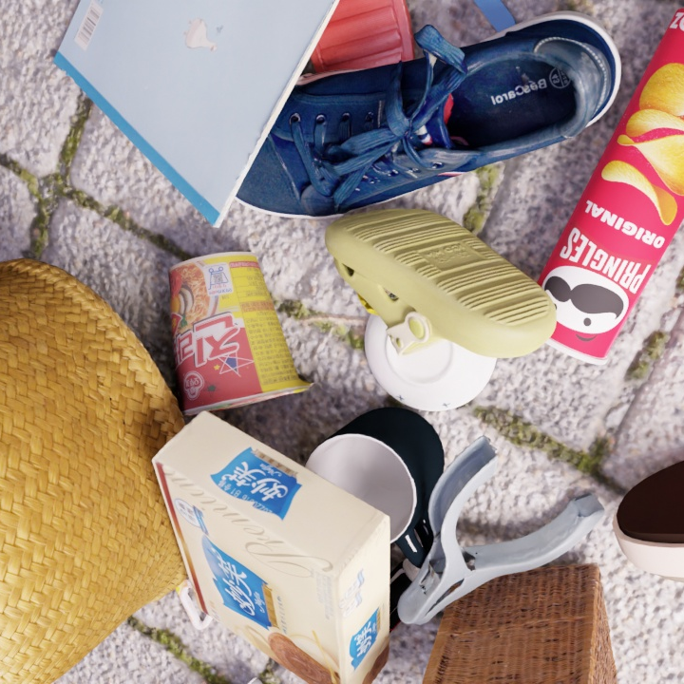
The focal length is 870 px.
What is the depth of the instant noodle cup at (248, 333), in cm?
66.1
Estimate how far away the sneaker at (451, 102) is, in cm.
56.6
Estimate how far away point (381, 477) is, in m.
0.60
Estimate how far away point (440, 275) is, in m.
0.55
